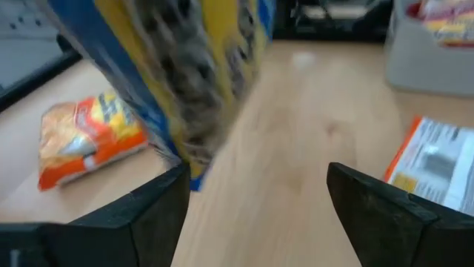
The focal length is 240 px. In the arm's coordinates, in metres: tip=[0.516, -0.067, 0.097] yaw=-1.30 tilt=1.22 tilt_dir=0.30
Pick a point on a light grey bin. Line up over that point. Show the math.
Light grey bin: at (428, 67)
Spot straight below the gripper: (263, 264)
Error right in the image: about 0.199 m
Error up in the image: about 0.181 m
Image right, in the arm's axes = (cos(yaw), sin(yaw)) = (cos(-1.30), sin(-1.30)) = (0.267, -0.964)
Image up, in the arm's axes = (-sin(yaw), cos(yaw)) = (0.964, 0.267)
Move = error right * image right + error up * image up = 0.199 * (0.267, -0.964) + 0.181 * (0.964, 0.267) = (0.228, -0.144) m
New position = tip + move = (0.516, -0.067) + (0.228, -0.144) = (0.744, -0.211) m
Distance to move = sqrt(0.228^2 + (-0.144)^2) = 0.270 m
Lined up to begin with (within 0.02 m)? 0.270 >= 0.02, so no
